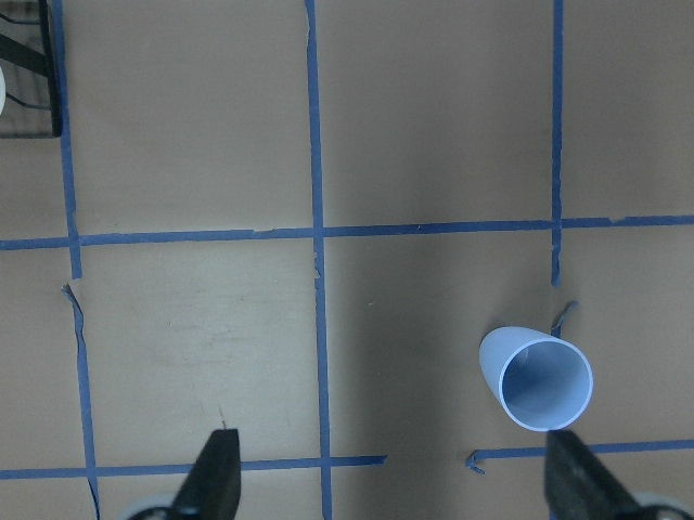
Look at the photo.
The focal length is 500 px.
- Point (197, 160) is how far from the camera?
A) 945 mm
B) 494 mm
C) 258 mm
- B
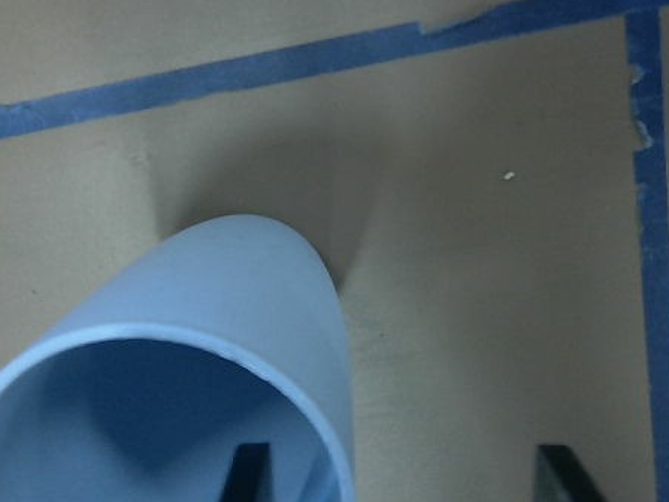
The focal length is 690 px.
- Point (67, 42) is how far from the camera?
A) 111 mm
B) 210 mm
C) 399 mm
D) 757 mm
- B
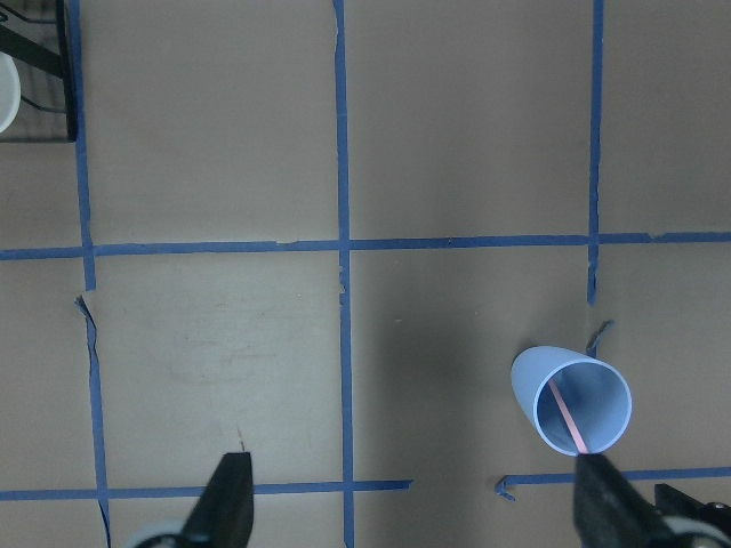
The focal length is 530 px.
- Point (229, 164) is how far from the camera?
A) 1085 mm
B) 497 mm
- B
